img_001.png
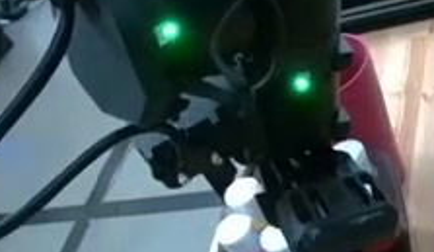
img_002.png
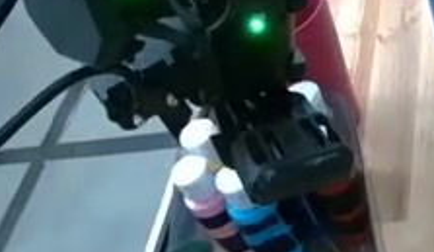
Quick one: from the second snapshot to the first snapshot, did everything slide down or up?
down
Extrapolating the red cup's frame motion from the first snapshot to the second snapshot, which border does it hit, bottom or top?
top
